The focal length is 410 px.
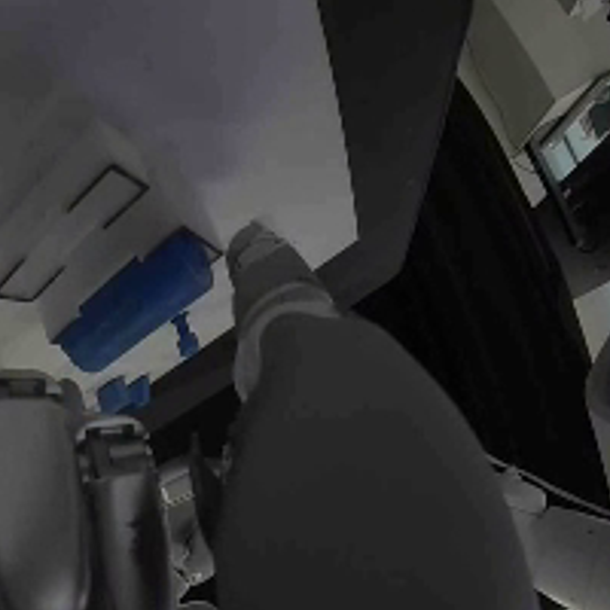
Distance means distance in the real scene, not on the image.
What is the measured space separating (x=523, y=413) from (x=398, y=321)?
50.5cm

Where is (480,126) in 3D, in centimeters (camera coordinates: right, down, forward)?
(63.4, -50.0, 139.9)

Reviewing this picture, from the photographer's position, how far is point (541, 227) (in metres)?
1.398

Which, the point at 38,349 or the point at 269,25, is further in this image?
the point at 38,349

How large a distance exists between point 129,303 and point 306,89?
3.53 inches

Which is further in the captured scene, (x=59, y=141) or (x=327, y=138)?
(x=327, y=138)

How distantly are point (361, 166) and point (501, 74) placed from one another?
4.572 ft

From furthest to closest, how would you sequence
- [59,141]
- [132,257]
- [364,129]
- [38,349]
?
[364,129]
[38,349]
[132,257]
[59,141]

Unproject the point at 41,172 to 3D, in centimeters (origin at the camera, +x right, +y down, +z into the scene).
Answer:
(-7.0, -3.2, 9.6)

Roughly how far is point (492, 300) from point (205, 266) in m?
1.408

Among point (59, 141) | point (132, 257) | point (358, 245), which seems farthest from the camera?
point (358, 245)

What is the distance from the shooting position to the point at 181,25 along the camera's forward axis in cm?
9.2

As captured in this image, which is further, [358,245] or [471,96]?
[471,96]

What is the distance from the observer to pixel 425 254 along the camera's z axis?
56.08 inches

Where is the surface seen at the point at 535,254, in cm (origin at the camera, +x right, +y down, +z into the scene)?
(79.9, -15.1, 135.6)

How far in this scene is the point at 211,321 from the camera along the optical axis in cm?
30.3

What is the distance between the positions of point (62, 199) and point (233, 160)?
72 millimetres

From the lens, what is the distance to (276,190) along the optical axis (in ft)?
0.642

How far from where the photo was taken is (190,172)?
0.143 m

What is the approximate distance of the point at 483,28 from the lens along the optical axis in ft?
4.204

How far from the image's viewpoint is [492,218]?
1.390 m

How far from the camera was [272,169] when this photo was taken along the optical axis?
0.585 feet

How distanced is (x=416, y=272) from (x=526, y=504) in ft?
3.256
